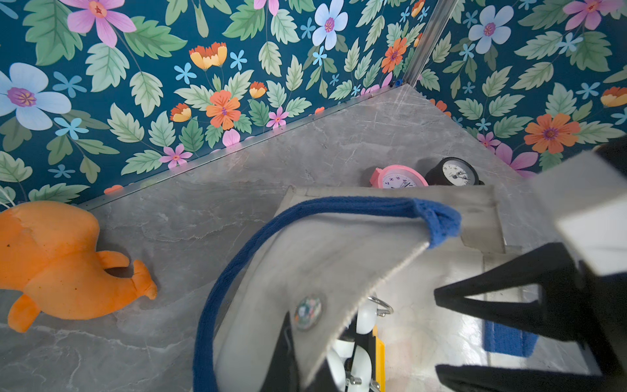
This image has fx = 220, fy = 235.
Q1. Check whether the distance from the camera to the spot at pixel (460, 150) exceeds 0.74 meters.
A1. nope

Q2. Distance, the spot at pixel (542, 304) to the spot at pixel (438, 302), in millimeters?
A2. Approximately 59 millimeters.

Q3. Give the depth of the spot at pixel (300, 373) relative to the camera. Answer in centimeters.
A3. About 6.2 centimeters.

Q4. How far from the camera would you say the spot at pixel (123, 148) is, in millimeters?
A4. 403 millimeters from the camera.

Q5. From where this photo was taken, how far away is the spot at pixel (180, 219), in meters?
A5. 0.407 meters or so.

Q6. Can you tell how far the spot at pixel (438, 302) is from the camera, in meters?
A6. 0.173 meters from the camera.

